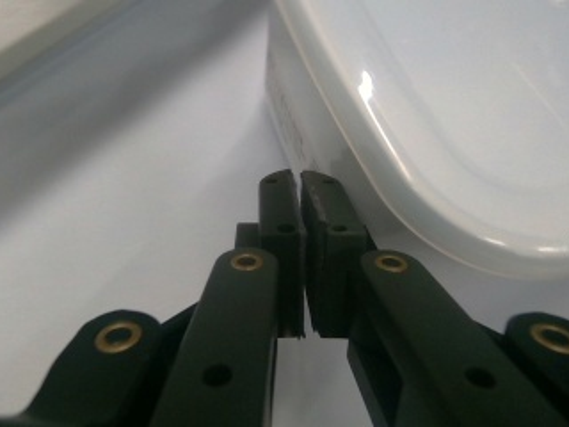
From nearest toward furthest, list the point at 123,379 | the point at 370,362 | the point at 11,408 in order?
the point at 123,379 < the point at 370,362 < the point at 11,408

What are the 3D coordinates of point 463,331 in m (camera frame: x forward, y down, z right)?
(0.061, 0.018, 0.028)

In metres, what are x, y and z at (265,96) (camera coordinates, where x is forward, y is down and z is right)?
(0.151, -0.046, -0.007)

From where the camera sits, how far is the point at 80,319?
0.113 meters

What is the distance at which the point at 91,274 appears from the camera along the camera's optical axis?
0.118 metres

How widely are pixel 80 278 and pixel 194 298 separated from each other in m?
0.036

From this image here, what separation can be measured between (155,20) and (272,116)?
0.222 feet

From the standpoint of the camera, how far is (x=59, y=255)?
0.119 meters

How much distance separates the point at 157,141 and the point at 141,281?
0.051 metres

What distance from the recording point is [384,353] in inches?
2.78

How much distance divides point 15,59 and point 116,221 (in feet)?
0.230

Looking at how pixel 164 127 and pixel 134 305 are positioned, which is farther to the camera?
pixel 164 127

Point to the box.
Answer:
(461, 114)

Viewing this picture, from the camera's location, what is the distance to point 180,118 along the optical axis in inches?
5.64

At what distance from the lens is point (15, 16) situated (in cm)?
13.4

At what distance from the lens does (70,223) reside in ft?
0.404

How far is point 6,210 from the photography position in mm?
122

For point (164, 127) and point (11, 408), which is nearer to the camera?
point (11, 408)
